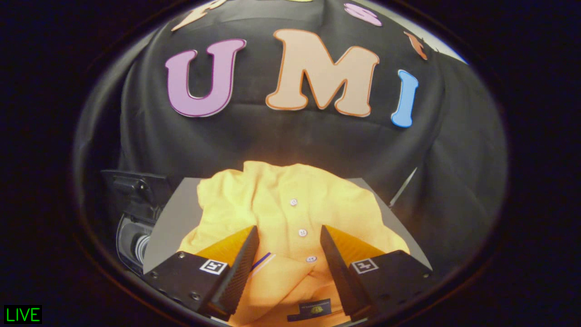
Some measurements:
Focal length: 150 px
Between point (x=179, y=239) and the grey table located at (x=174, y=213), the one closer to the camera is point (x=179, y=239).
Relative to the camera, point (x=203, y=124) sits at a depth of 0.38m.
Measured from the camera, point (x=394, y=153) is 0.57m away.
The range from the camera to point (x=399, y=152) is 0.57m.
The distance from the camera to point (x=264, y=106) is 0.39m.
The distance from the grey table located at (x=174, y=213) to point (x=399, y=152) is 0.85m.
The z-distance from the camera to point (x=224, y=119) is 0.39m.
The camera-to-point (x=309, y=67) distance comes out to 0.33m.
